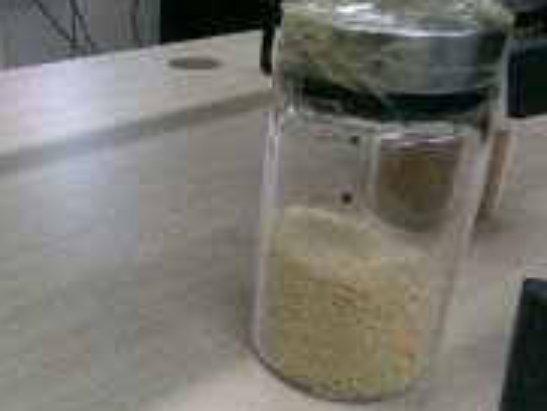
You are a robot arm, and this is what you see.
Prompt: Checking: how far is the spot at (282, 158) from my camera right now in inches? Tell me briefly.
Response: The camera is 7.1 inches from the spot at (282, 158).

Prompt: How far off is the brown spice jar at (421, 179) from whoever took this picture in inches? Tell me briefly.
Response: Maybe 6.7 inches.

Prompt: Please tell me whether the spot at (197, 10) or the grain jar at (364, 197) is farther from the camera. Tell me briefly.
Response: I'd go with the spot at (197, 10).

